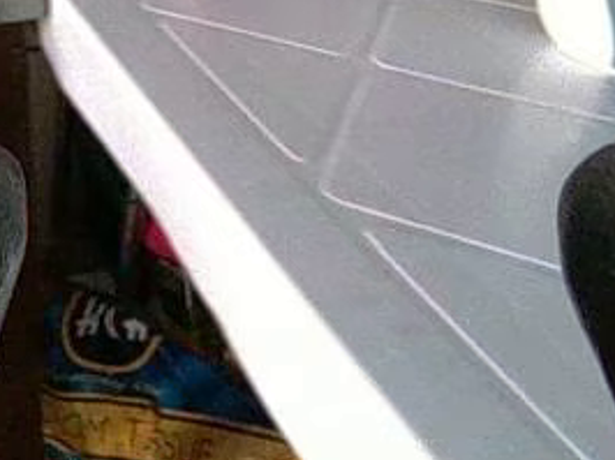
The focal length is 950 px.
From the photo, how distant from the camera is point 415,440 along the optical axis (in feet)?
0.665

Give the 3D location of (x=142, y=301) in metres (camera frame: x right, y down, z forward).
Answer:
(-0.177, 0.076, 1.003)

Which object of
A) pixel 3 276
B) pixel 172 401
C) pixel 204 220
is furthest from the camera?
pixel 172 401

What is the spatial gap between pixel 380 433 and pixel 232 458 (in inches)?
25.60

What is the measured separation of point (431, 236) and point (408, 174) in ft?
0.117

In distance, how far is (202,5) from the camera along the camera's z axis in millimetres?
408

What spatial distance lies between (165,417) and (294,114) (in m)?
0.602

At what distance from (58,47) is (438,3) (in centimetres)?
17.7

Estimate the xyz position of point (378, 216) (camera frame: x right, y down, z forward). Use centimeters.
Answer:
(2.0, -0.4, 27.5)

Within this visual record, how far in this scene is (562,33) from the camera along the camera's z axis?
0.384 metres

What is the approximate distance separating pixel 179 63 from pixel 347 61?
67 mm

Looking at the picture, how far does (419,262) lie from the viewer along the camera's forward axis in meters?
0.257

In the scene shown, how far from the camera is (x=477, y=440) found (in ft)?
0.668

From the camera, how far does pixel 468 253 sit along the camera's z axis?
26.3cm

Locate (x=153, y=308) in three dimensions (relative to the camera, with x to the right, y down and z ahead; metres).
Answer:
(-0.162, 0.082, 0.991)

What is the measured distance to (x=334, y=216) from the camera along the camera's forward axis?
0.272m

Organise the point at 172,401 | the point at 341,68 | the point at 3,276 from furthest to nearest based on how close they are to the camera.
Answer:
the point at 172,401
the point at 341,68
the point at 3,276

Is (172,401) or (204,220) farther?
(172,401)

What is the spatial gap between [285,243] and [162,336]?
2.275ft

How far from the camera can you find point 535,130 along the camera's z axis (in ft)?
1.094

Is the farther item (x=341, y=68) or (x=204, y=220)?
(x=341, y=68)

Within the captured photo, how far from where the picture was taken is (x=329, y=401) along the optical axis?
0.762 ft
